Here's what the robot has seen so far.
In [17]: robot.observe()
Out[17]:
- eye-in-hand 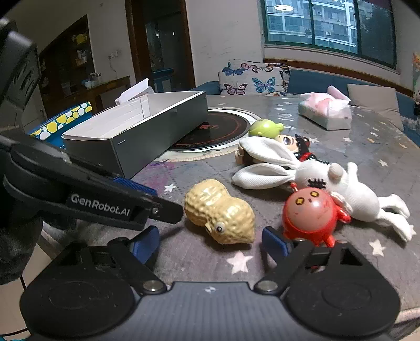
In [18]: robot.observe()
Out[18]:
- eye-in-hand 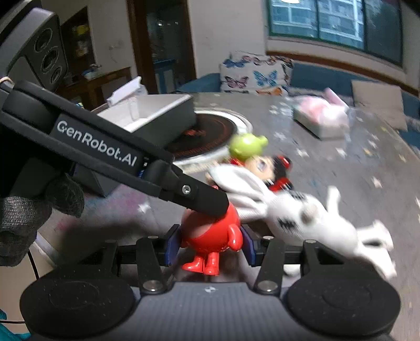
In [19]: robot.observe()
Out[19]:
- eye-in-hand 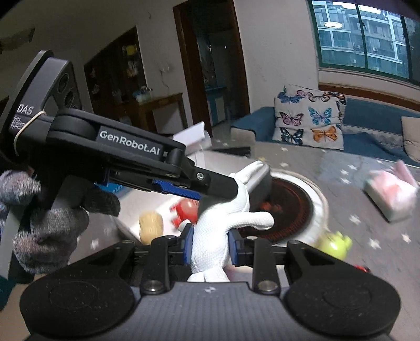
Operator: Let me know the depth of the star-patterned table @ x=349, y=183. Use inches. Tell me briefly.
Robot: It's 16 inches away.
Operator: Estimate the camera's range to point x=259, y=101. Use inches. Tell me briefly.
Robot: It's 81 inches away.
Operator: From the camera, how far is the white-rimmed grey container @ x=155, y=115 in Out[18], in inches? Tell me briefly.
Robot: The white-rimmed grey container @ x=155, y=115 in Out[18] sits about 13 inches away.
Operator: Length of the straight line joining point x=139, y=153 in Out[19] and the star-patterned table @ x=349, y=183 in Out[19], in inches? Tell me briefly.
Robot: About 19 inches.
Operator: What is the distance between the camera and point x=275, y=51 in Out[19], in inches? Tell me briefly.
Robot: About 65 inches.
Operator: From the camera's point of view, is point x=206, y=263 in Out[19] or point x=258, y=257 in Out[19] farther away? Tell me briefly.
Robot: Point x=206, y=263 in Out[19] is farther.
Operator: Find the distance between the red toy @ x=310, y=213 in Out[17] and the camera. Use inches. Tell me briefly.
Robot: 5 inches.
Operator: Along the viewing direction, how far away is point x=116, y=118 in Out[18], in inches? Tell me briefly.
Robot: Approximately 18 inches.
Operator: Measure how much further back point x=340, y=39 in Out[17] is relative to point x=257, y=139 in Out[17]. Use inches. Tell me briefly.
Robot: Just about 58 inches.
